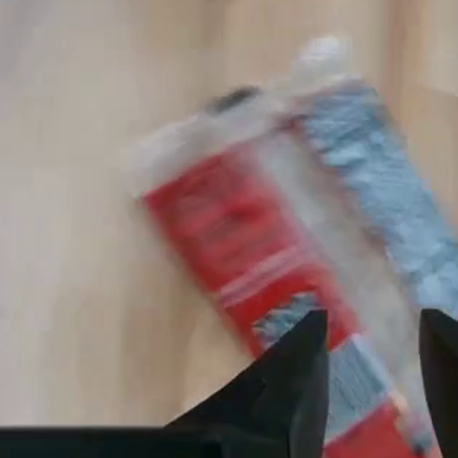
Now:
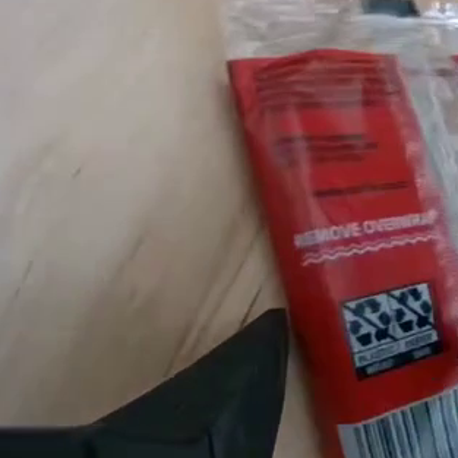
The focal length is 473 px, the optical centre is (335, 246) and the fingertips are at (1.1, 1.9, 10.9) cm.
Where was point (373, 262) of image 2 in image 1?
[267, 291]
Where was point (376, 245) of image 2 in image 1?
[267, 280]
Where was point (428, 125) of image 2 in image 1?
[285, 180]
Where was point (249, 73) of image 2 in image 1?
[153, 202]
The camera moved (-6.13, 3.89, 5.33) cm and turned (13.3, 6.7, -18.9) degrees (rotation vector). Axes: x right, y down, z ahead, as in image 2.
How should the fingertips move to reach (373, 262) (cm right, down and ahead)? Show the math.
In image 1: (267, 291)
Lens distortion: small
With the camera's turn undone = (267, 291) rotated by (-13.3, -6.7, 18.9) degrees = (175, 371)
Disparity in x = 175 − 373 = -198 px
Pixels from centre = 175 − 335 = -160 px
Depth = (focal length × move right − pixels from centre × move ahead) ÷ disparity = (473 × (-6.13) − (-160) × 5.33) ÷ (-198) = (-2899.49 − (-852.8)) ÷ (-198) = -2046.69 ÷ (-198) = 10.3 cm
Right of the camera = (x − centre x) × depth ÷ focal length = (373 − 335) × 10.3 ÷ 473 = 0.8 cm
Down from the camera = (y − centre y) × depth ÷ focal length = (262 − 246) × 10.3 ÷ 473 = 0.3 cm
Offset = (right, down, depth) − fingertips = (0.8, 0.3, 10.3) − (1.1, 1.9, 10.9) = (-0.3, -1.6, -0.6) cm
Between the fingers? maybe
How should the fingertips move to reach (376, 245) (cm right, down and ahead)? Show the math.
In image 1: (267, 280)
Lens distortion: small
With the camera's turn undone = (267, 280) rotated by (-13.3, -6.7, 18.9) degrees = (180, 359)
Disparity in x = 180 − 376 = -196 px
Pixels from centre = 180 − 335 = -155 px
Depth = (focal length × move right − pixels from centre × move ahead) ÷ disparity = (473 × (-6.13) − (-155) × 5.33) ÷ (-196) = (-2899.49 − (-826.15)) ÷ (-196) = -2073.34 ÷ (-196) = 10.6 cm
Right of the camera = (x − centre x) × depth ÷ focal length = (376 − 335) × 10.6 ÷ 473 = 0.9 cm
Down from the camera = (y − centre y) × depth ÷ focal length = (245 − 246) × 10.6 ÷ 473 = 0.0 cm
Offset = (right, down, depth) − fingertips = (0.9, 0.0, 10.6) − (1.1, 1.9, 10.9) = (-0.2, -1.9, -0.3) cm
Between the fingers? no
